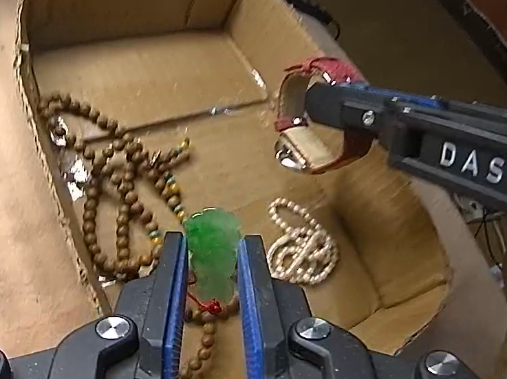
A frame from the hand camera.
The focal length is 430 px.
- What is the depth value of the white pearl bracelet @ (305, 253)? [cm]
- 23.0 cm.
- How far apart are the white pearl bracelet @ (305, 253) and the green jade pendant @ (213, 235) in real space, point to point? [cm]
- 13.0 cm.
